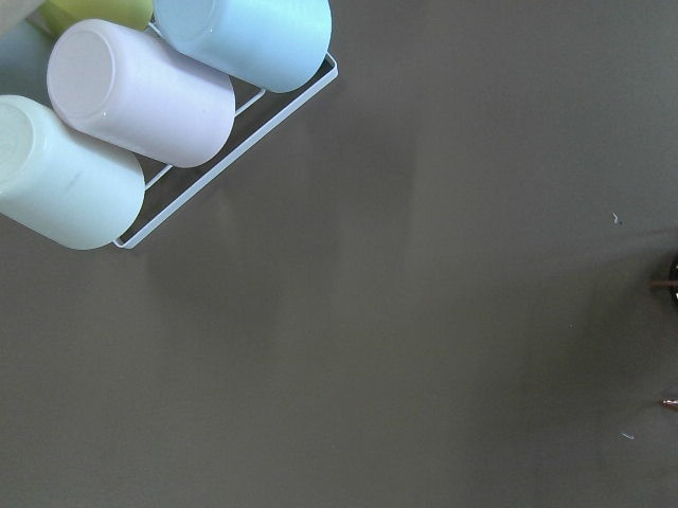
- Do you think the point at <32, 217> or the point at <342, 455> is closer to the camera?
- the point at <32, 217>
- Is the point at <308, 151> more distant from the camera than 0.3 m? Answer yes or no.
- yes
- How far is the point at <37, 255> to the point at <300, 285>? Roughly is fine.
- 0.22 m
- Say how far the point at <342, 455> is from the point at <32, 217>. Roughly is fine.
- 0.27 m
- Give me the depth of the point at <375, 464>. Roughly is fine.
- 0.38 m
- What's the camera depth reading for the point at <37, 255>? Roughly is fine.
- 0.41 m
